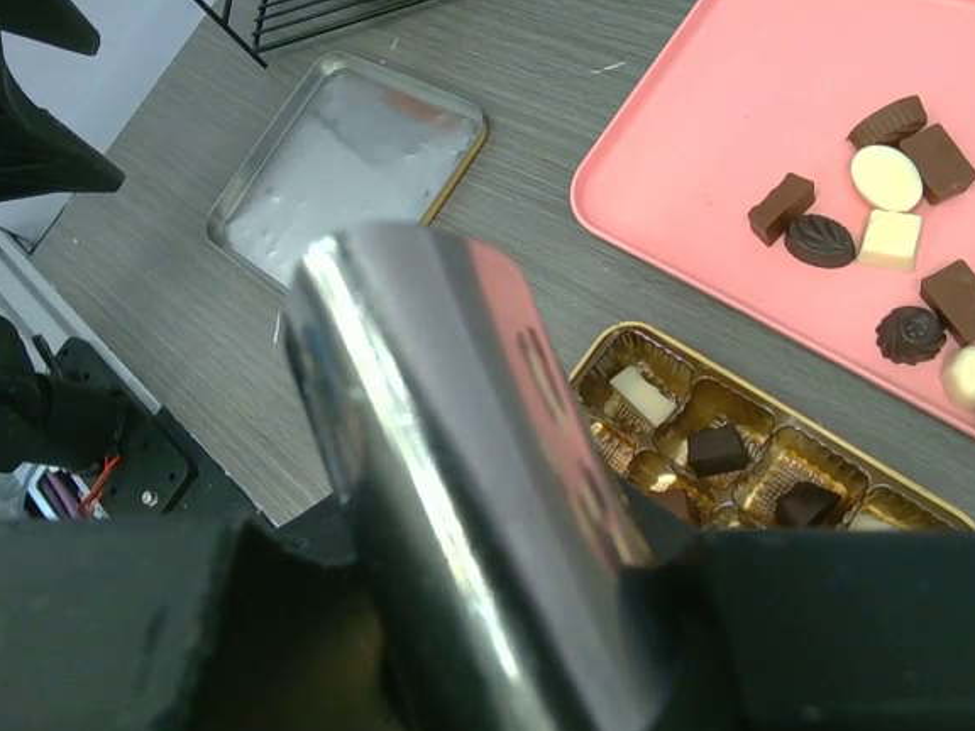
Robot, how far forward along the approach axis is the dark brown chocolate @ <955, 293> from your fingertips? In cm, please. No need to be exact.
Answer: Roughly 13 centimeters ahead of the tips.
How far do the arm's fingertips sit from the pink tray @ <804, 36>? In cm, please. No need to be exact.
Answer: roughly 36 centimeters
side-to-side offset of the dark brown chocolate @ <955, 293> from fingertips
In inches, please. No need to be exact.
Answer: 8 inches right, roughly.
